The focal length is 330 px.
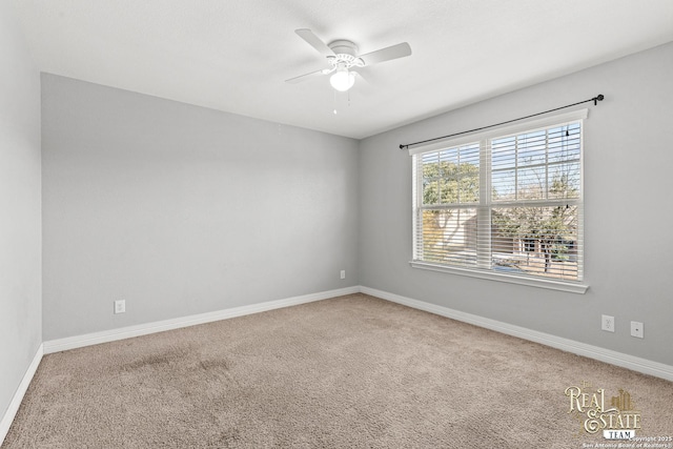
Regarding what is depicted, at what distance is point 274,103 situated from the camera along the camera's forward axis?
3.65 metres

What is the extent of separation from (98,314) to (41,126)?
5.71 ft

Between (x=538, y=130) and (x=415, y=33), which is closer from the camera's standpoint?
(x=415, y=33)

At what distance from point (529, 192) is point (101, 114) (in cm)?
415

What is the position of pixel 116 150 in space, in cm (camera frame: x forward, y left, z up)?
(321, 213, 71)

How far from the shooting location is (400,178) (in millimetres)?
4539

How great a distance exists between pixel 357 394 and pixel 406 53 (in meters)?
2.25

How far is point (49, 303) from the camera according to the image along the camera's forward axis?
291 cm

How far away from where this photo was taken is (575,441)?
1727 millimetres

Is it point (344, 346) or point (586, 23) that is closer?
point (586, 23)

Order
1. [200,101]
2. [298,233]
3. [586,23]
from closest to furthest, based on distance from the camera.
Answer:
[586,23]
[200,101]
[298,233]

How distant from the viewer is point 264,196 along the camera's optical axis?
13.8ft

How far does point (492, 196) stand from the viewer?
353 centimetres

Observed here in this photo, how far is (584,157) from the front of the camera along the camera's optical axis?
2.83m

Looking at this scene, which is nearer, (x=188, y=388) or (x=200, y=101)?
(x=188, y=388)

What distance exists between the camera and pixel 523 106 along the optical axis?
10.6ft

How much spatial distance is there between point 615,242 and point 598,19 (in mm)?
1645

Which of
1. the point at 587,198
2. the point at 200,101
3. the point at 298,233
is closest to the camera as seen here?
the point at 587,198

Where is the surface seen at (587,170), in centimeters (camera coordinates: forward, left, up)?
(281, -212, 45)

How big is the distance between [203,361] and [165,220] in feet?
5.11

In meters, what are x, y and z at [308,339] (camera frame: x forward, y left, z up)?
(3.23, 0.27, -1.11)

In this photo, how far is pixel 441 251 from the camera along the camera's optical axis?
4098mm

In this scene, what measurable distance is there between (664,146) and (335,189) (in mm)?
3466
